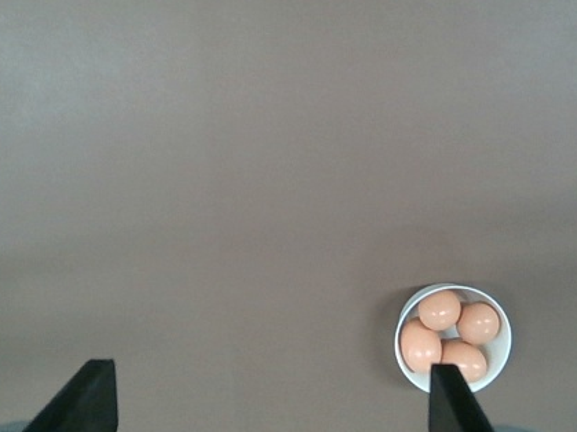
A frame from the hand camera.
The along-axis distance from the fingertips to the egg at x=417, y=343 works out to 36.2 centimeters.
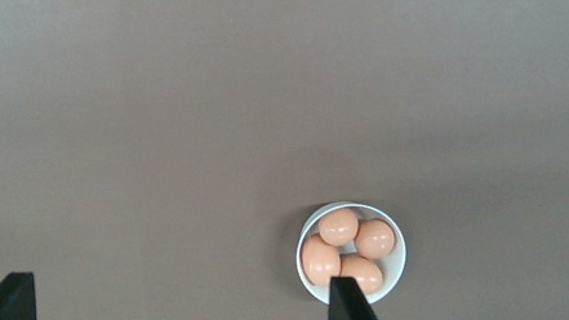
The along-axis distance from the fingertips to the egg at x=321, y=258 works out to 36.0 centimeters.
